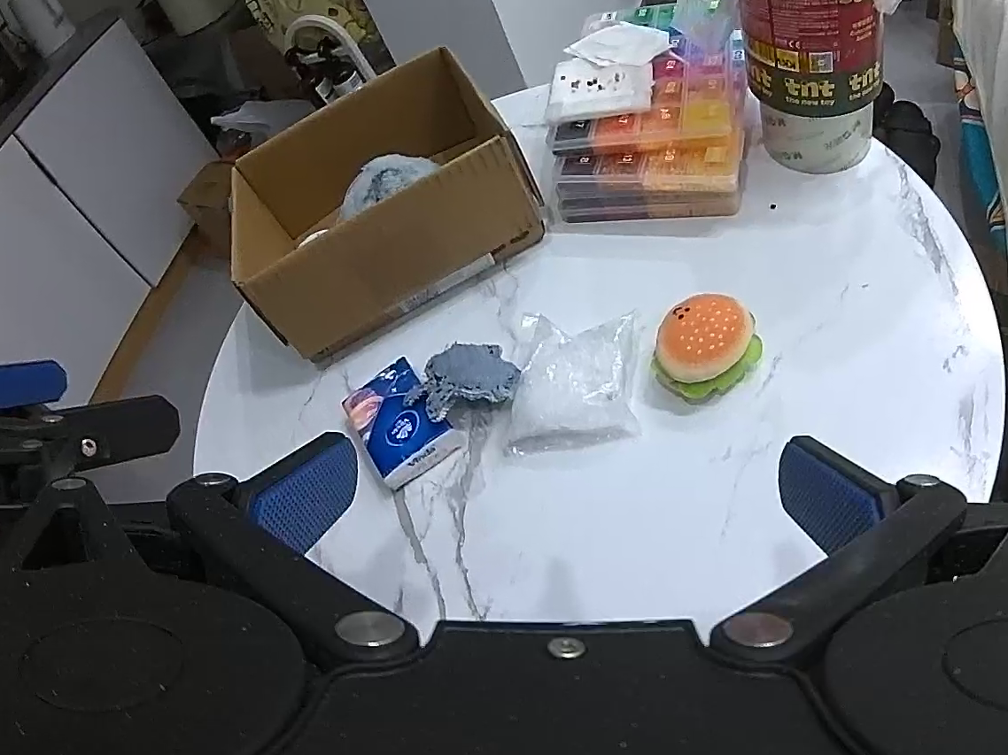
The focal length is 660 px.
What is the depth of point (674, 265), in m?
0.433
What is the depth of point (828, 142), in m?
0.425
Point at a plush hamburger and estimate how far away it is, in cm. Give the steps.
Position in the image: (707, 344)
Edges: (665, 385), (743, 306)
Apparent span = √((743 − 665)² + (385 − 306)²) = 111 px
Physical span ≈ 6.2 cm
Depth = focal length × physical span / apparent span = 660 × 6.2 / 111 = 36.9 cm
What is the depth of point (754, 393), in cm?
35.8
